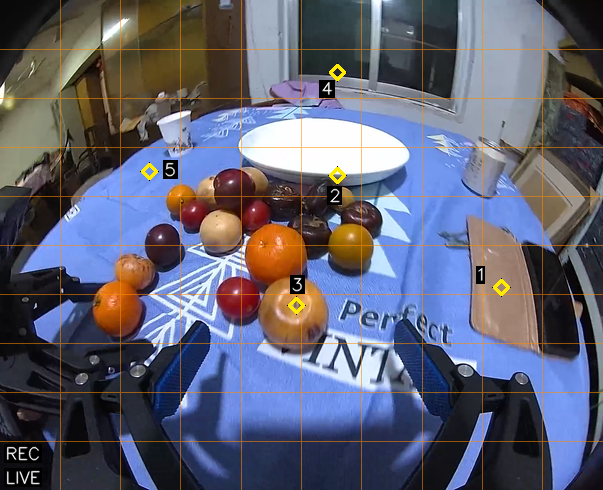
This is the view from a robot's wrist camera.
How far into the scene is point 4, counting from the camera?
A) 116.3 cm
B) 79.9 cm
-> A
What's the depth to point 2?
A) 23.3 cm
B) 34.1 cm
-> A
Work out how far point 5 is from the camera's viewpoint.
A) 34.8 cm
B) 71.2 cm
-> A
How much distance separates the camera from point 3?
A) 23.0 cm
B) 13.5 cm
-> B
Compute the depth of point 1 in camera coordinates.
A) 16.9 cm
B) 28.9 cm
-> A
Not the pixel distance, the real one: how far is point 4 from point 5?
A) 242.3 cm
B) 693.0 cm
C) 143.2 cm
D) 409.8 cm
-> C
